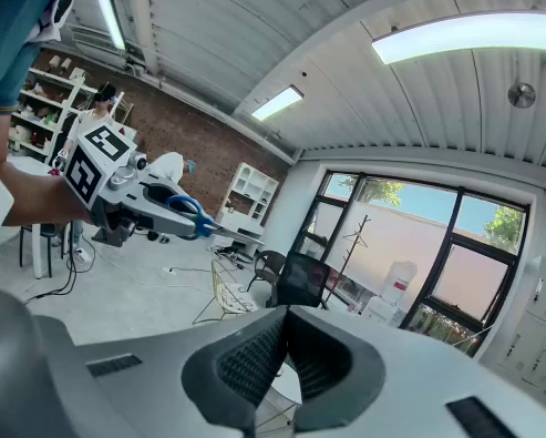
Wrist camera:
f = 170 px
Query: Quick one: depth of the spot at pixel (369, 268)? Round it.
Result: The depth is 2.5m.
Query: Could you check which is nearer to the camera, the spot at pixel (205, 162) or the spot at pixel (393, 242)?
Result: The spot at pixel (393, 242).
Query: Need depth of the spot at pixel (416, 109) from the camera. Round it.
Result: It's 1.4m away.
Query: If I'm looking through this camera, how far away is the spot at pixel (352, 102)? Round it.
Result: Roughly 1.9m from the viewpoint.
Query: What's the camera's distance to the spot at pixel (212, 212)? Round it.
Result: Roughly 4.1m from the viewpoint.
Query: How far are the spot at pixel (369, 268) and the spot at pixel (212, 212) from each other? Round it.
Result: The distance is about 3.7m.
